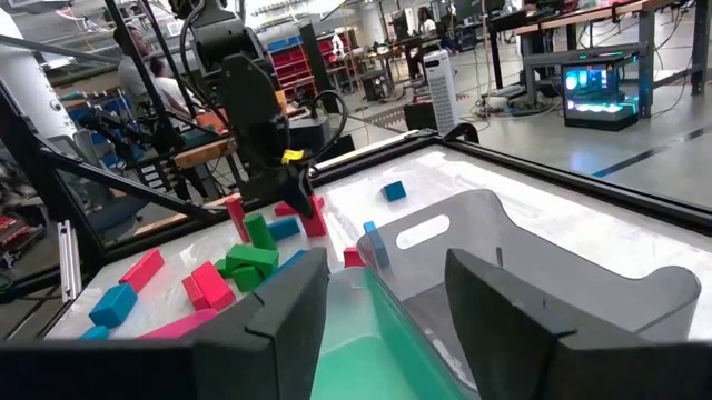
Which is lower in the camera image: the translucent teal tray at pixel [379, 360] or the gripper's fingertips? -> the translucent teal tray at pixel [379, 360]
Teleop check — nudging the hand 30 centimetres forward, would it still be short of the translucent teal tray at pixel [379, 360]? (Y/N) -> N
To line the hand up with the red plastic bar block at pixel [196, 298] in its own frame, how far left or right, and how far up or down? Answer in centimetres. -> 20.0 centimetres left and 20.7 centimetres down
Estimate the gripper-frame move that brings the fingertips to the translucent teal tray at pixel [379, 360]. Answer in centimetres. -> 0.9 centimetres right, 16.9 centimetres down and 13.1 centimetres forward
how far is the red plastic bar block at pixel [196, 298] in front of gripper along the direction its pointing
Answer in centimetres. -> 26.5 centimetres
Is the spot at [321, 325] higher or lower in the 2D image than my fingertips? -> lower
